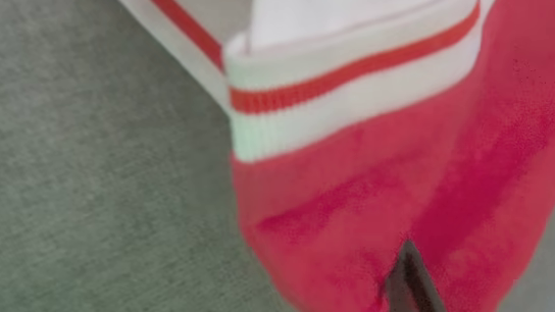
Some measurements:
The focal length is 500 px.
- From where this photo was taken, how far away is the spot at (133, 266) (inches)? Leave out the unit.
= 5
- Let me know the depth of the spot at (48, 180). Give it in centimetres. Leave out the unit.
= 12
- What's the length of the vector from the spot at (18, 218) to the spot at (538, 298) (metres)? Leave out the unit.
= 0.19
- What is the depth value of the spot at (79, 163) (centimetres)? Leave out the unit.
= 12
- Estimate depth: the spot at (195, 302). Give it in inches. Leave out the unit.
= 5
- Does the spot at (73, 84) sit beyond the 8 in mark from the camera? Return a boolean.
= false
